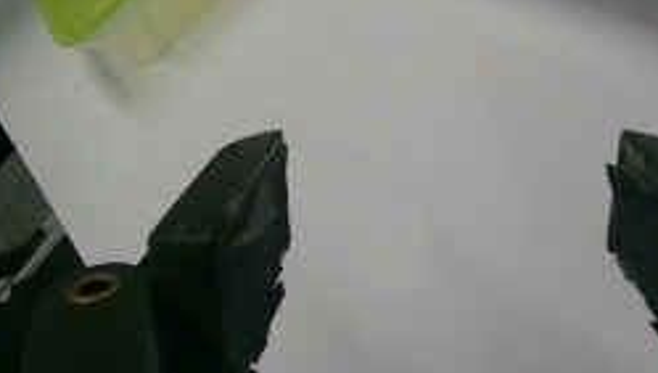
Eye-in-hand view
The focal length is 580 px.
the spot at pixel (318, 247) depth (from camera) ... 25 cm
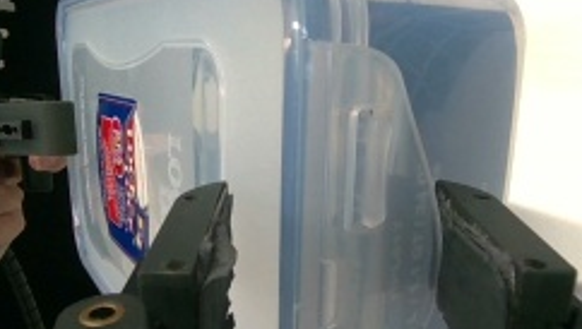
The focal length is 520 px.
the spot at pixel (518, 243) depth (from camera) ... 8 cm
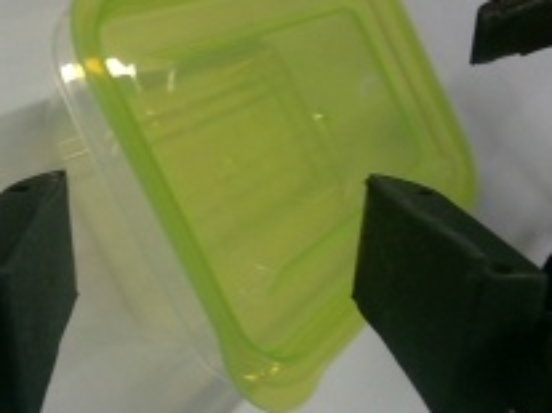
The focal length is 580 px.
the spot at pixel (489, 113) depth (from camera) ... 40 cm
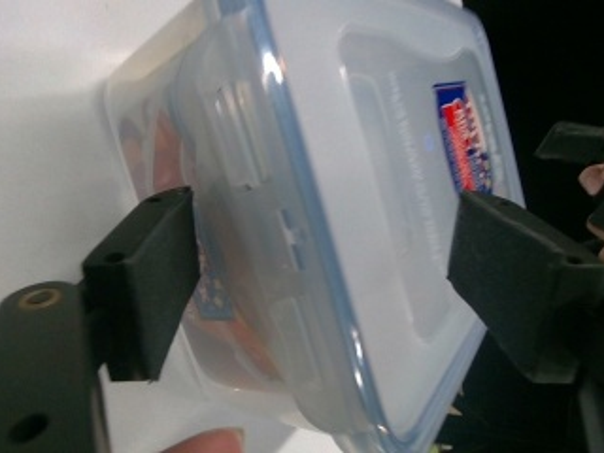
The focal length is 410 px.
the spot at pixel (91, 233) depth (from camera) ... 11 cm
